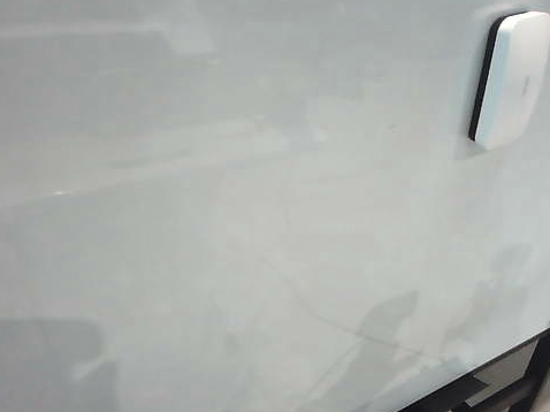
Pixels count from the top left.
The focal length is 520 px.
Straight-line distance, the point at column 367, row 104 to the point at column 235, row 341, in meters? 0.245 m
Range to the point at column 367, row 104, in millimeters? 440 mm
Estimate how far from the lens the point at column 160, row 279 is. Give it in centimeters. 40.6 cm
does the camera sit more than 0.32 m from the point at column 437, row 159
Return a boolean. true
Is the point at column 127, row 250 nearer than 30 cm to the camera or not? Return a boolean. false
